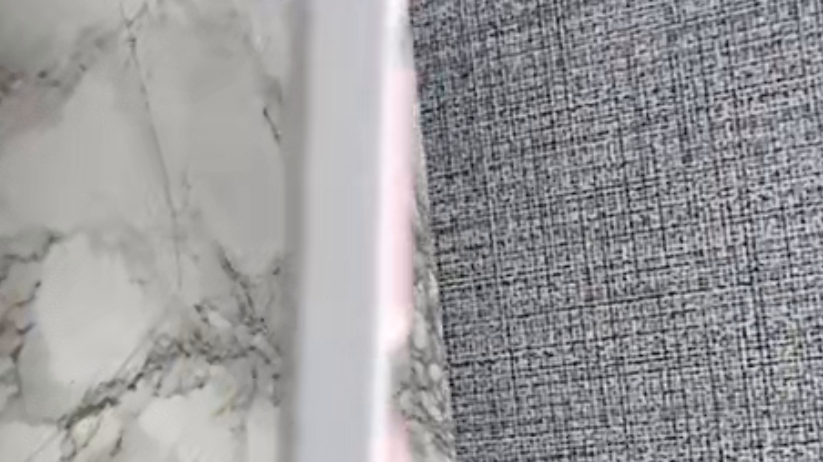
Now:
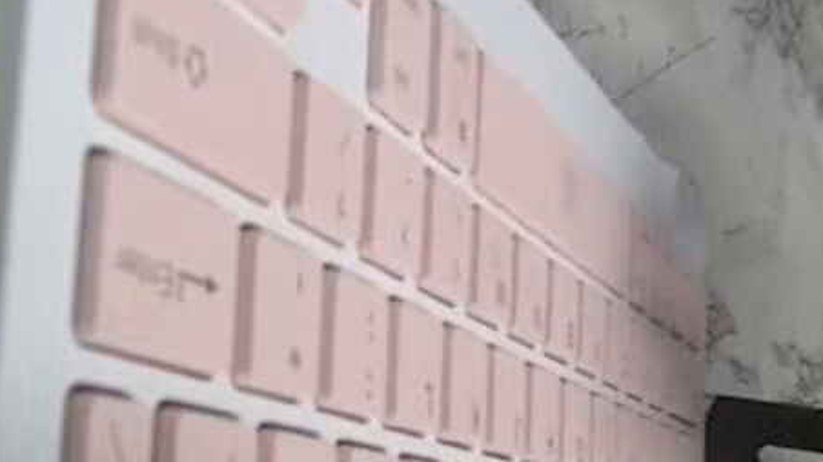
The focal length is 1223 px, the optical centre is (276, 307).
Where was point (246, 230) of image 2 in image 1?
out of view
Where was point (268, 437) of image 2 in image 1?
out of view
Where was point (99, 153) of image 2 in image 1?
out of view
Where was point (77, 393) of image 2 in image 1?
out of view
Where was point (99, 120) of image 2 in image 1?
out of view
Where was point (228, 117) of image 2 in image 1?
out of view
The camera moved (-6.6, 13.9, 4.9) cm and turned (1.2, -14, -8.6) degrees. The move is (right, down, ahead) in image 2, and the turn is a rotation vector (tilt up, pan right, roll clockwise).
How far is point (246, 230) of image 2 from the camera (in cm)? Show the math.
In image 1: out of view, so can't triangulate
Depth by eye ≈ 11.3 cm
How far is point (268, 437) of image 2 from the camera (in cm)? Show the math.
In image 1: out of view, so can't triangulate
Depth by eye ≈ 11.6 cm
